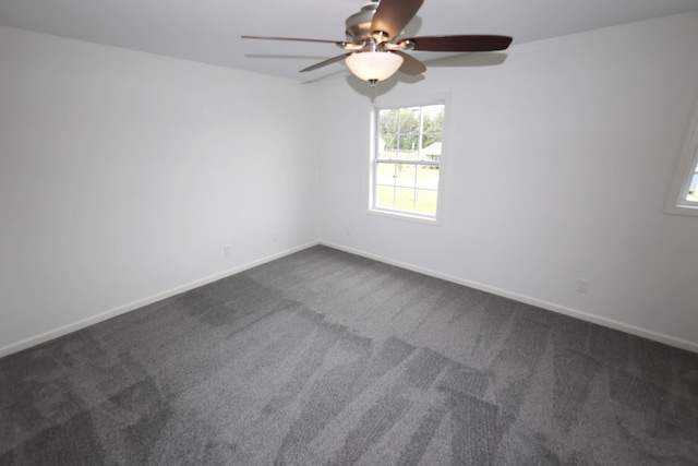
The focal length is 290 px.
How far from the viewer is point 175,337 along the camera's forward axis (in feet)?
8.02

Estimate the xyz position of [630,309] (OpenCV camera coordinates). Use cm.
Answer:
(235, 64, 244)

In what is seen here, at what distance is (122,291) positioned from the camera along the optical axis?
2781 mm

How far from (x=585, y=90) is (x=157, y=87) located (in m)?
3.68

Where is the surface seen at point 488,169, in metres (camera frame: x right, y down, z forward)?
(1.38, -0.63, 2.91)

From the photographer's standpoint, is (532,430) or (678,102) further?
(678,102)

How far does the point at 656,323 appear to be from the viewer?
237 cm

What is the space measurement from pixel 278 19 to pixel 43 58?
179cm

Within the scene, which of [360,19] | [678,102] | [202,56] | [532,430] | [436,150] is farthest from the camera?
[436,150]

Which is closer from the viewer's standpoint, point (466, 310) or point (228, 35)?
point (228, 35)

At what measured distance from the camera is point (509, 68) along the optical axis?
103 inches

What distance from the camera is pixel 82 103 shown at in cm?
235

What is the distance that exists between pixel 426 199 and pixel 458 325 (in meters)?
1.55

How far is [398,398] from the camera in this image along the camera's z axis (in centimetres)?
185

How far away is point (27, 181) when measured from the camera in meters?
2.20

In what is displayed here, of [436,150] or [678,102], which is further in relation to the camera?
[436,150]

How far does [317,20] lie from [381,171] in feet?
6.87

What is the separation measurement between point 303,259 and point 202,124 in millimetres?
2039

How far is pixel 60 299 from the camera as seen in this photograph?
2.45 meters

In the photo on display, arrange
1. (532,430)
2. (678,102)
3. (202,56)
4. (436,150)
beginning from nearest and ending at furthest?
(532,430) < (678,102) < (202,56) < (436,150)

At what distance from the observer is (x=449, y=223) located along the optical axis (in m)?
3.27

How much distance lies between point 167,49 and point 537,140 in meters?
3.33

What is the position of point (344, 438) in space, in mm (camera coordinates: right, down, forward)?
(-27, 1121, 1604)
